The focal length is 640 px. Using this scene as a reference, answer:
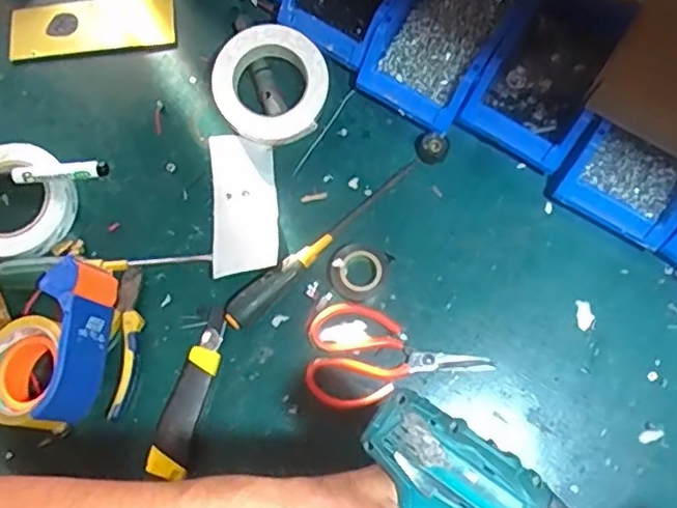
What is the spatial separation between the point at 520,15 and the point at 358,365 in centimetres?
40.1

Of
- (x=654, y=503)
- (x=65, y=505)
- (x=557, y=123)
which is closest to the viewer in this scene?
(x=65, y=505)

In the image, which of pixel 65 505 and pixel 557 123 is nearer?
pixel 65 505

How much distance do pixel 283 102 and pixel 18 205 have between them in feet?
0.99

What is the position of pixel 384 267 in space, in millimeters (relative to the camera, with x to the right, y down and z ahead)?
(47, 14, 666)

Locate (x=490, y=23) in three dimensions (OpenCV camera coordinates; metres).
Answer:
(0.161, -0.244, 0.682)

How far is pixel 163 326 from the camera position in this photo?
0.66 meters

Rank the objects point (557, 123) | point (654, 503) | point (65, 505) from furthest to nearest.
point (557, 123), point (654, 503), point (65, 505)

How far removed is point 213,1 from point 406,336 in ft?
1.49

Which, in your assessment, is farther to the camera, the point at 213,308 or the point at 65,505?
the point at 213,308

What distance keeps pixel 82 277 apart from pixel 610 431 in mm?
523

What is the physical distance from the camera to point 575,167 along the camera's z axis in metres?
0.64

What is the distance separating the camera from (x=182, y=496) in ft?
1.23

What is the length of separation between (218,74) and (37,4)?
0.27 m

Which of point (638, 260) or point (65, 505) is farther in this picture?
point (638, 260)

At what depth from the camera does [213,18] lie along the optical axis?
76.0cm

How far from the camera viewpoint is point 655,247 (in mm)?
629

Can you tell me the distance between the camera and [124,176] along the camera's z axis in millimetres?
697

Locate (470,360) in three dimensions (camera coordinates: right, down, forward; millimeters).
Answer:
(131, 106, 640)

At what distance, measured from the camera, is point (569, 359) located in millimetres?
641

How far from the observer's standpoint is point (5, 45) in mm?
745

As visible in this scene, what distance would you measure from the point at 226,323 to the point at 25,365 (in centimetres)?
19.0

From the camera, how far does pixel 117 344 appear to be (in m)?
0.63
